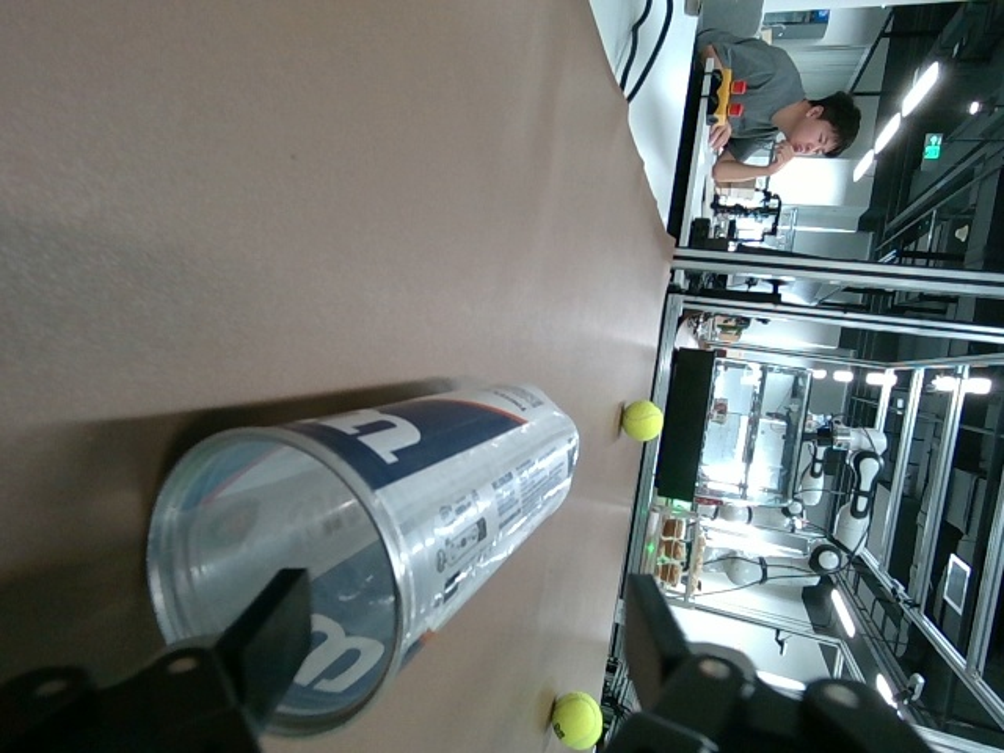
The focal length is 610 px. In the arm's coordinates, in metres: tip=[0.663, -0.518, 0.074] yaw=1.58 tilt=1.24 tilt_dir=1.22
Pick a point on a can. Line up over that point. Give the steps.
Can: at (402, 502)
Going straight down, the gripper lands at: (379, 589)
Gap right in the image ≈ -0.001 m
Gap up in the image ≈ 0.033 m
Image right, in the arm's axes = (cos(yaw), sin(yaw)) = (cos(1.58), sin(1.58)) = (-0.009, 1.000)
Image up, in the arm's axes = (-sin(yaw), cos(yaw)) = (-1.000, -0.009)
Move = gap right × image right + gap up × image up = -0.001 × (-0.009, 1.000) + 0.033 × (-1.000, -0.009) = (-0.033, -0.001) m
New position = tip + move = (0.663, -0.518) + (-0.033, -0.001) = (0.630, -0.519) m
Distance to move = √((-0.033)² + (-0.001)²) = 0.033 m
Already lined up (within 0.02 m)? 0.033 ≥ 0.02, so no
